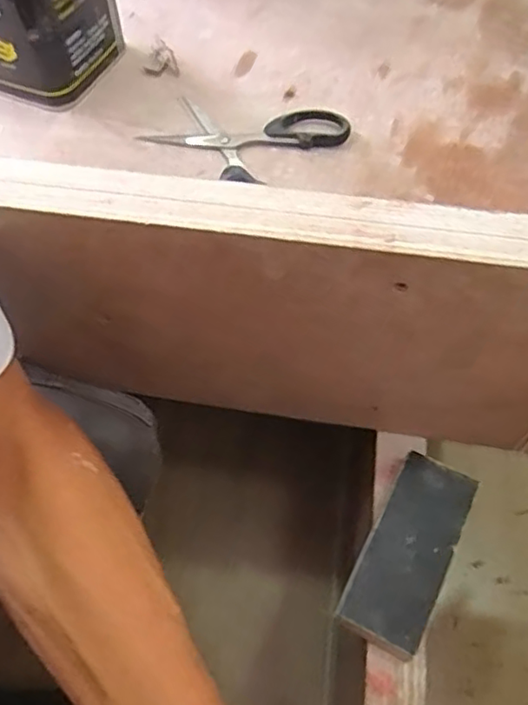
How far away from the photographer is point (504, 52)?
0.458 m

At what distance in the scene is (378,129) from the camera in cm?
40.7

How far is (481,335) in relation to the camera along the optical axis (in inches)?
13.69

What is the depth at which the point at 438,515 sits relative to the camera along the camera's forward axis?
0.418m

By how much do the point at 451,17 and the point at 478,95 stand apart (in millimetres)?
93

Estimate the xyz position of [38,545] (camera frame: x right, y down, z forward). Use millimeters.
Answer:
(-102, 87, 278)

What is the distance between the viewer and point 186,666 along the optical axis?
0.842 feet

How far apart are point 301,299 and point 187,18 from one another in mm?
277

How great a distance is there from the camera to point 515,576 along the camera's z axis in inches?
24.17

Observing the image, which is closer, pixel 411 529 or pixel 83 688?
pixel 83 688

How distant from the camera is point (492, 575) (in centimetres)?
61.5

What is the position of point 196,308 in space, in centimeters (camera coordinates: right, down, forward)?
(-4.1, -2.6, 37.2)

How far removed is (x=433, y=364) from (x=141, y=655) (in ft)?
0.748

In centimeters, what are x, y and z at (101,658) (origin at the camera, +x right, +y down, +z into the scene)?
(-6.8, 12.7, 25.7)

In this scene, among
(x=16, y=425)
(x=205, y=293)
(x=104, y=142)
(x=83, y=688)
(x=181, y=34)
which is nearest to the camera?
(x=83, y=688)

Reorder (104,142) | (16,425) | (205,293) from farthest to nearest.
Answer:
(104,142) → (205,293) → (16,425)

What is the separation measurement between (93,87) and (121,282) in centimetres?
16.2

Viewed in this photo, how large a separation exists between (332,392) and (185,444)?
328mm

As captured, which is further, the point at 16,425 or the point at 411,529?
the point at 411,529

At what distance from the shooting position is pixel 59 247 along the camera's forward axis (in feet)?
1.129

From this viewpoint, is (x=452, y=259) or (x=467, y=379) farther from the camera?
(x=467, y=379)

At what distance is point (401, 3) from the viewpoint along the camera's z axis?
0.484 meters

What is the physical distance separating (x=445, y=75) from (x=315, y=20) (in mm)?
113
